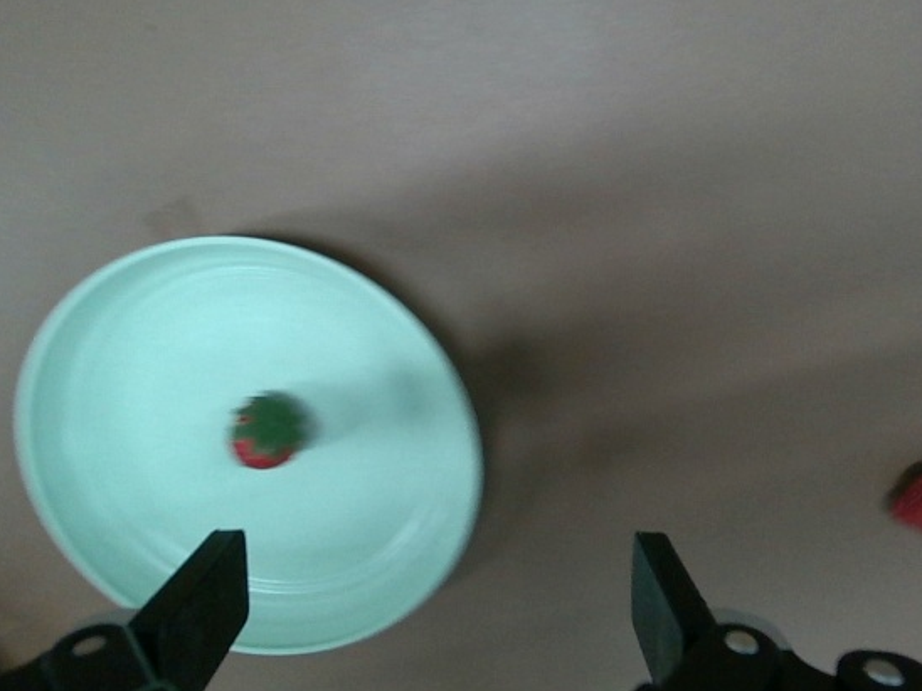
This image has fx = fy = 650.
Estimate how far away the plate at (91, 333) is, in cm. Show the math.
Physical size ≈ 19.7 cm
Opposite edges: (28, 354), (471, 529)
Apparent size = √((471 - 28)² + (529 - 354)²) = 476 px
Depth = focal length × physical size / apparent size = 650 × 19.7 / 476 = 26.9 cm
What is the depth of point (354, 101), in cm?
26.0
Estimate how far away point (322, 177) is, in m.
0.27
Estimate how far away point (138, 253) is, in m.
0.25
